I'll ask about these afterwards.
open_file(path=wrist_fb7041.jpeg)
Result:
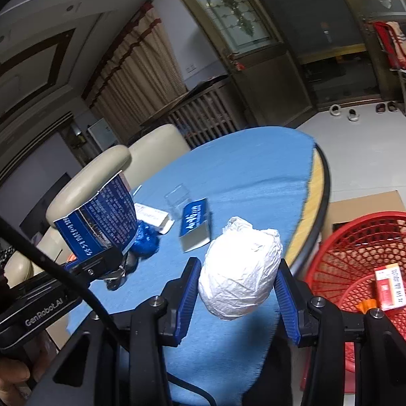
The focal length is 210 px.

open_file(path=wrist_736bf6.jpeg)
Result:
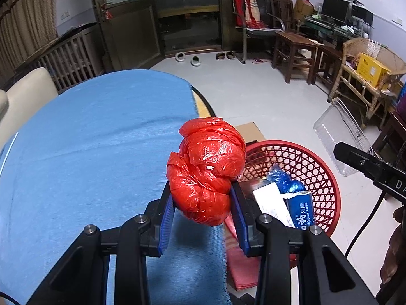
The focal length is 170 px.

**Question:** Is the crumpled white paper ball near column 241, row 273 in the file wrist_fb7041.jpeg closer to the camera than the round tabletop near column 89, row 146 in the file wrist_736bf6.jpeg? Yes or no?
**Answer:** Yes.

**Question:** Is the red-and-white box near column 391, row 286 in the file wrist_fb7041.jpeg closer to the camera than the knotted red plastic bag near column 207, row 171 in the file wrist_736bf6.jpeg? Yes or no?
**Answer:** No.

